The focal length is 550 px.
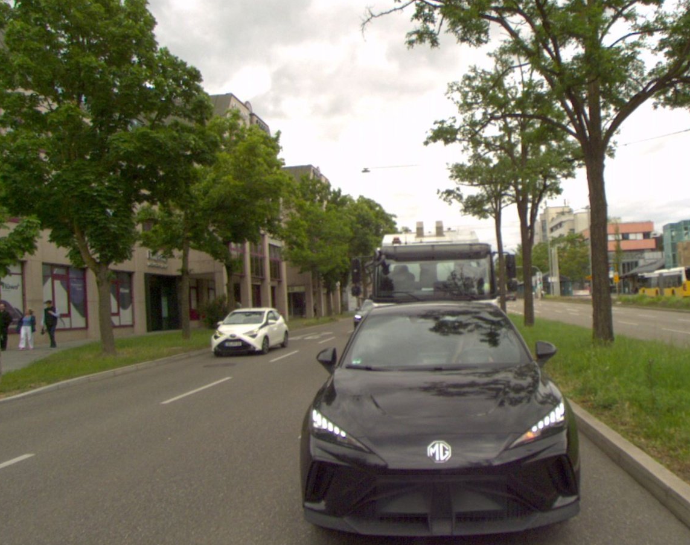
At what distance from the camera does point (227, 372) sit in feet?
46.4

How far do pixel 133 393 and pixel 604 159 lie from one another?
10851mm

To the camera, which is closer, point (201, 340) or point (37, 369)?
point (37, 369)

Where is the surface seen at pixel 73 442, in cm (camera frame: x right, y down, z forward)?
(-339, 221, 754)

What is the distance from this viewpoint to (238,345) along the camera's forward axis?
17.0 metres

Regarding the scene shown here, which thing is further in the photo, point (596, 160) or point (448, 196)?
point (448, 196)

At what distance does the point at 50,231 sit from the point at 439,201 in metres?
13.1

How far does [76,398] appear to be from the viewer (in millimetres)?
11397

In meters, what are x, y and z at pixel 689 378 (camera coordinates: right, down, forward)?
(4.46, 1.36, 6.45)

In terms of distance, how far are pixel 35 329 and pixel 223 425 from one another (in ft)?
55.4

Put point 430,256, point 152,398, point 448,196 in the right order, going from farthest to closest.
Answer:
point 448,196 → point 152,398 → point 430,256

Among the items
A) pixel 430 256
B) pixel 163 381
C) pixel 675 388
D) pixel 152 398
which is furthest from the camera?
pixel 163 381

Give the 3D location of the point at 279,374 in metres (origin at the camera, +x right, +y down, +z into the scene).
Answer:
(-1.43, 2.44, 13.32)

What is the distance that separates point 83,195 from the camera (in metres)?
16.2

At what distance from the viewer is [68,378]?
521 inches

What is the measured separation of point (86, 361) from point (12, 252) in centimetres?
496

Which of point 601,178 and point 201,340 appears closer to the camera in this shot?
point 601,178

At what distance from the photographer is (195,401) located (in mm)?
10177

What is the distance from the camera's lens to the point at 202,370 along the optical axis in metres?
15.0

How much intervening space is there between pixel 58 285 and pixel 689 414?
89.1ft

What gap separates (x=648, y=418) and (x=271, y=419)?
5.15 metres

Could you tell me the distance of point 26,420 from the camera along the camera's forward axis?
9.30m

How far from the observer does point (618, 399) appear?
6.47m
